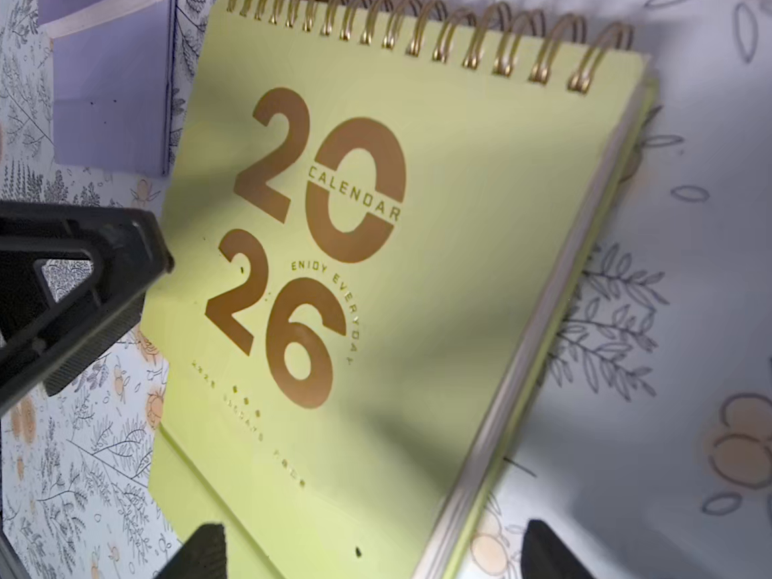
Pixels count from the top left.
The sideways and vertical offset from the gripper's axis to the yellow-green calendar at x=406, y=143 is 1.0 cm to the right and 6.7 cm up.
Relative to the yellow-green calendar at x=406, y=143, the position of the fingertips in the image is lower.
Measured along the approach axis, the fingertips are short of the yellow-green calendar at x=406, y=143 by 5.9 cm.
